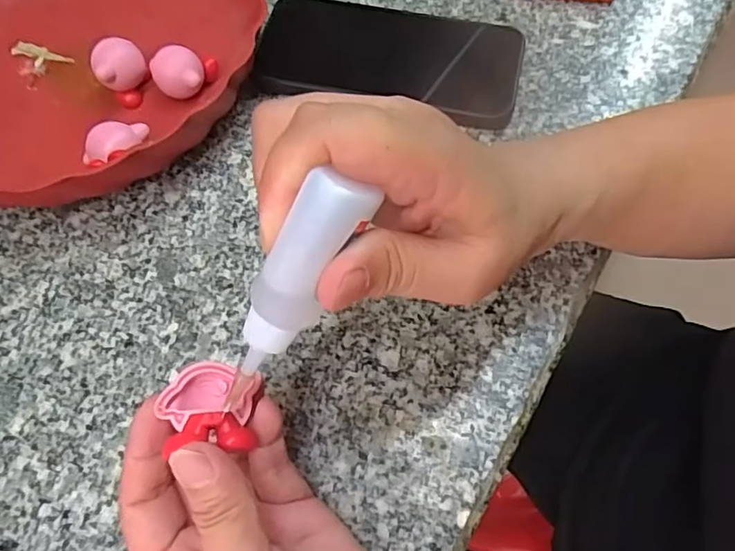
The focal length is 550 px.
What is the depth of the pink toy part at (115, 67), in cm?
33.0
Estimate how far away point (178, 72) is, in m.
0.320
